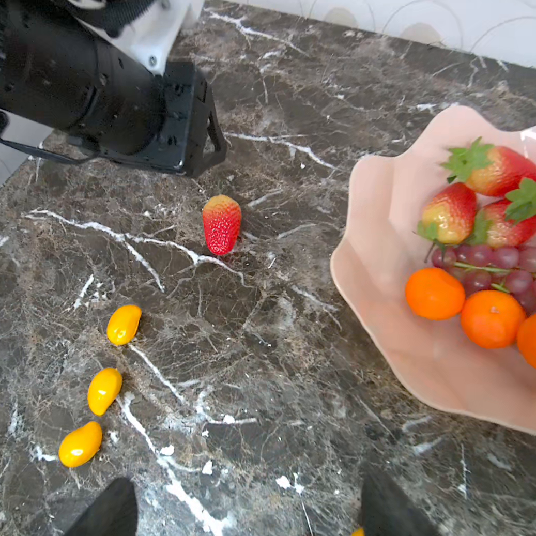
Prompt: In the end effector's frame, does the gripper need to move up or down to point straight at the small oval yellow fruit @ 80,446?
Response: Move down.

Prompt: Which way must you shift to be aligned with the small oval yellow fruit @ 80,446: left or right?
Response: Left!

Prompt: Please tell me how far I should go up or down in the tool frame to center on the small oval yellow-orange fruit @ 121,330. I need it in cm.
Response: It's 9.2 centimetres down in the gripper's frame.

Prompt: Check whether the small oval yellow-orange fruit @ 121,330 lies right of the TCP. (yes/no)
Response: no

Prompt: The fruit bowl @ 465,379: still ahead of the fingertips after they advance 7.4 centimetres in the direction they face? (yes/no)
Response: yes

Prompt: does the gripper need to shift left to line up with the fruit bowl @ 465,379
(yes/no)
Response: no

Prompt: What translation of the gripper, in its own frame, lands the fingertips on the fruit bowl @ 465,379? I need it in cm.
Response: Move the gripper 15.7 centimetres right, 7.8 centimetres down and 13.4 centimetres forward.

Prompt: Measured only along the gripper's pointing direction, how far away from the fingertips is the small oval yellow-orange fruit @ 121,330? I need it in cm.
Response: Close to 22.1 centimetres.

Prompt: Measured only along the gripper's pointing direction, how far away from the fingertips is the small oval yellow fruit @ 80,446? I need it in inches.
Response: 5.9 inches or so.

